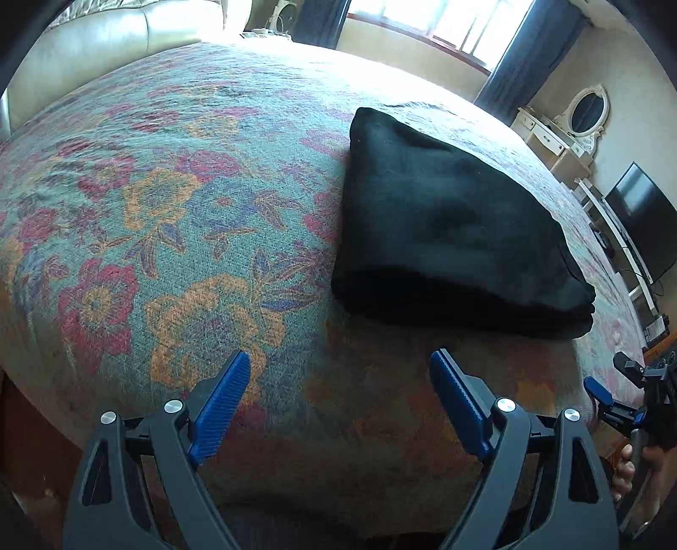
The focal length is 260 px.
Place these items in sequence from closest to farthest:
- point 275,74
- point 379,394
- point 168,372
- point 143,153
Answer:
point 168,372 → point 379,394 → point 143,153 → point 275,74

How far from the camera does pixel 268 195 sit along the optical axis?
0.19 meters

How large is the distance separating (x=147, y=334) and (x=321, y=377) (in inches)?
3.90

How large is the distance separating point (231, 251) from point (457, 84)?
3.29m

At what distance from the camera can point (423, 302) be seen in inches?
5.47

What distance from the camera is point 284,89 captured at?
369 millimetres

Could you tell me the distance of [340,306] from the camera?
0.510 ft

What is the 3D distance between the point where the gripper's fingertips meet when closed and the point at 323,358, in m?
0.01

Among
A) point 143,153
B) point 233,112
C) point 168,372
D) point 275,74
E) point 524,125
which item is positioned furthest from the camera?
point 524,125

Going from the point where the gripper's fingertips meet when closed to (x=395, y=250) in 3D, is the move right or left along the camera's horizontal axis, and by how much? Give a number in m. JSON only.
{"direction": "right", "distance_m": 0.029}

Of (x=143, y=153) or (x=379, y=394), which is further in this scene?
(x=143, y=153)

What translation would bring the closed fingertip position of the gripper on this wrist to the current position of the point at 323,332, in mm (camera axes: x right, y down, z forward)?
(-9, -7, 14)

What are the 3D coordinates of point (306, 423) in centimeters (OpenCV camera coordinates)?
(-1.7, 7.1, 11.7)

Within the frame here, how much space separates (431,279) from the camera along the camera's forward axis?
13.1cm

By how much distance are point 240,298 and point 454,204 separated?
0.537 feet

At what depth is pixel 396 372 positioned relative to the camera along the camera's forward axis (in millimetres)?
143

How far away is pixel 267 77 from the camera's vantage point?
40.6 centimetres

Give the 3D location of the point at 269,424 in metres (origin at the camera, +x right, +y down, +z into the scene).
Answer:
(-0.035, 0.070, 0.112)

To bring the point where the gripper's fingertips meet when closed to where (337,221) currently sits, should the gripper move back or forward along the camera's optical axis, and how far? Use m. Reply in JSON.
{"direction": "forward", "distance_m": 0.066}

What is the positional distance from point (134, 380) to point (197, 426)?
0.07 meters

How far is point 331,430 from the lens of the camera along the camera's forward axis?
118 millimetres

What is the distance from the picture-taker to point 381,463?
11.4 cm

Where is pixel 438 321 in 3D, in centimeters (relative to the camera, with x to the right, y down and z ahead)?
(6.4, 2.5, 15.8)

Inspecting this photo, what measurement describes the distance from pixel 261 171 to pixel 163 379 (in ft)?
0.60

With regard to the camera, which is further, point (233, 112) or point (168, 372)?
point (233, 112)

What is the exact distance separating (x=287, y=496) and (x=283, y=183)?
0.22 metres

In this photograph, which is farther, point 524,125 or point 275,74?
point 524,125
